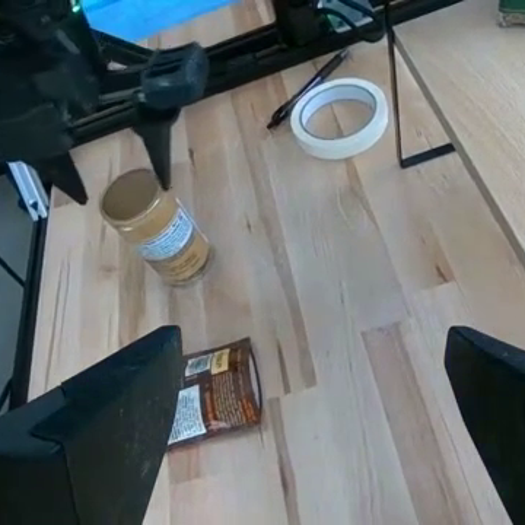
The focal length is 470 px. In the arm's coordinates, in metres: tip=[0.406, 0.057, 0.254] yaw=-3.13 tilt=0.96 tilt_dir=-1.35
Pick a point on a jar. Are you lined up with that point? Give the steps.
Jar: at (156, 226)
Where the gripper would land if lowered vertically: (396, 492)
Error right in the image ≈ -0.159 m
Error up in the image ≈ 0.189 m
Image right, in the arm's axes = (cos(yaw), sin(yaw)) = (cos(-3.13), sin(-3.13)) = (-1.000, -0.012)
Image up, in the arm's axes = (-sin(yaw), cos(yaw)) = (0.012, -1.000)
Move = error right × image right + error up × image up = -0.159 × (-1.000, -0.012) + 0.189 × (0.012, -1.000) = (0.161, -0.187) m
Goal = tip + move = (0.406, 0.057) + (0.161, -0.187) = (0.567, -0.130) m
Length of the move = √(0.161² + (-0.187)²) = 0.247 m
Lined up (within 0.02 m)? 0.247 ≥ 0.02, so no
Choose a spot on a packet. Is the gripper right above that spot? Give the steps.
Packet: at (209, 393)
Where the gripper would land if lowered vertically: (396, 492)
Error right in the image ≈ -0.139 m
Error up in the image ≈ 0.077 m
Image right, in the arm's axes = (cos(yaw), sin(yaw)) = (cos(-3.13), sin(-3.13)) = (-1.000, -0.012)
Image up, in the arm's axes = (-sin(yaw), cos(yaw)) = (0.012, -1.000)
Move = error right × image right + error up × image up = -0.139 × (-1.000, -0.012) + 0.077 × (0.012, -1.000) = (0.140, -0.075) m
Goal = tip + move = (0.406, 0.057) + (0.140, -0.075) = (0.546, -0.018) m
Length of the move = √(0.140² + (-0.075)²) = 0.159 m
Lined up (within 0.02 m)? 0.159 ≥ 0.02, so no
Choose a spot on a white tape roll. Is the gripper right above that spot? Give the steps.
White tape roll: at (340, 118)
Where the gripper would land if lowered vertically: (396, 492)
Error right in the image ≈ -0.011 m
Error up in the image ≈ 0.368 m
Image right, in the arm's axes = (cos(yaw), sin(yaw)) = (cos(-3.13), sin(-3.13)) = (-1.000, -0.012)
Image up, in the arm's axes = (-sin(yaw), cos(yaw)) = (0.012, -1.000)
Move = error right × image right + error up × image up = -0.011 × (-1.000, -0.012) + 0.368 × (0.012, -1.000) = (0.015, -0.368) m
Goal = tip + move = (0.406, 0.057) + (0.015, -0.368) = (0.421, -0.311) m
Length of the move = √(0.015² + (-0.368)²) = 0.368 m
Lined up (within 0.02 m)? 0.368 ≥ 0.02, so no
